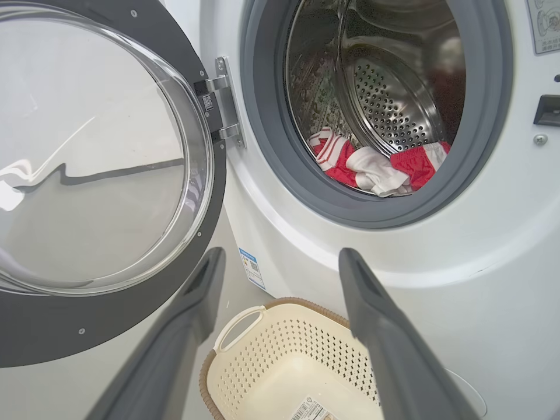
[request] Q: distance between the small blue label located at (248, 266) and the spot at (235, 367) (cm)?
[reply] 25.0
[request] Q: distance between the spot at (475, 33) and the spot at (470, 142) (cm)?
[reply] 8.6
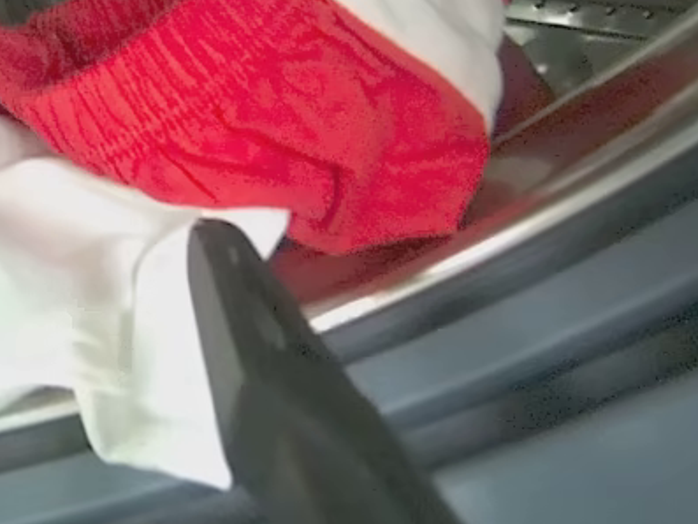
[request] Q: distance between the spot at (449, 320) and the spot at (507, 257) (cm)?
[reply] 1.5
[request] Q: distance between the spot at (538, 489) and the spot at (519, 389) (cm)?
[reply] 1.6
